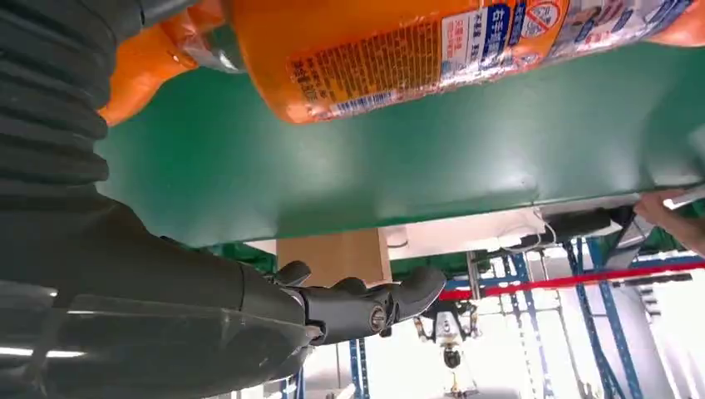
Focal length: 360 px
### What's the distance to the spot at pixel (392, 58) from the camera position? In centimetres, please.
~14.1 centimetres

### Measure how much further back the spot at pixel (638, 267) is relative to the orange bottle at (416, 50). In centimetres, please.
~187.0 centimetres

### please estimate depth for the spot at pixel (335, 89)
In centimetres, please.
~15.1 centimetres

### need distance the spot at pixel (392, 58) to the orange bottle at (416, 50)
In centimetres, please.
~1.0 centimetres

### Estimate how far from the lens the spot at pixel (591, 19) is. In centimetres, please.
~13.5 centimetres

### What distance is the spot at pixel (327, 51) from the camera at? In centimetres, please.
~13.5 centimetres

### What's the range from the camera to the spot at pixel (547, 50)? In centimetres, please.
~14.6 centimetres

### From the spot at pixel (547, 50), how far is the spot at pixel (327, 51)? In centimetres, please.
~9.0 centimetres

